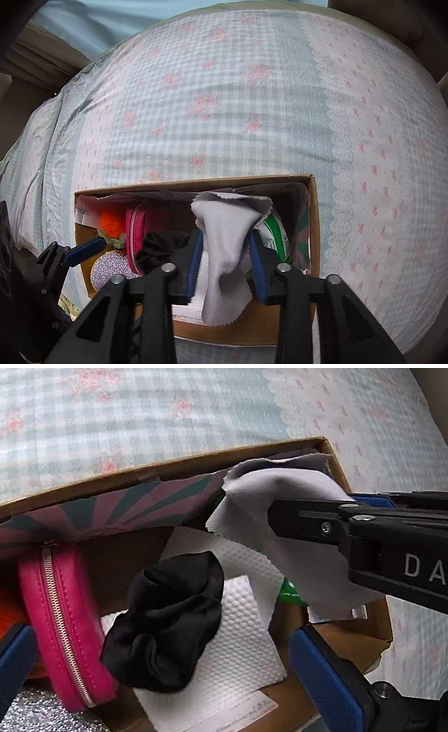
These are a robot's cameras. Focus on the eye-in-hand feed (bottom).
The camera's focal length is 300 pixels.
Q: depth of the grey cloth @ (280, 492)
Report lengths in millimeters. Tell me briefly.
A: About 136 mm.
Q: Distance from camera to the pink zip pouch @ (63, 623): does it exceed 300 mm? True or false?
A: false
Q: Checking: how far is the bed @ (68, 391) from my camera right now, in millimeters? Tell me briefly.
A: About 228 mm from the camera.
Q: I want to know how far the point at (80, 515) is from the camera. Report lengths in millimeters. Tell me briefly.
A: I'd say 154 mm.
